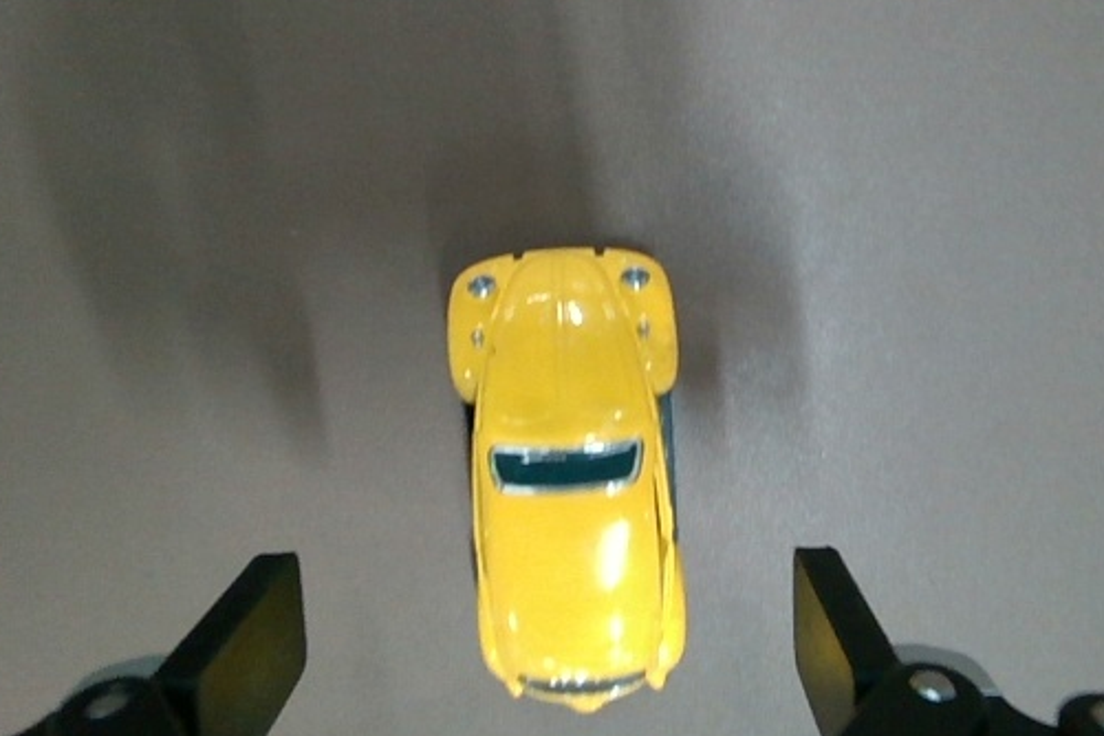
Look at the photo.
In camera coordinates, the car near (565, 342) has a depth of 15 cm.
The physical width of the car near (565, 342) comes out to 4 cm.
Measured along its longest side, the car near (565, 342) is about 9 cm.
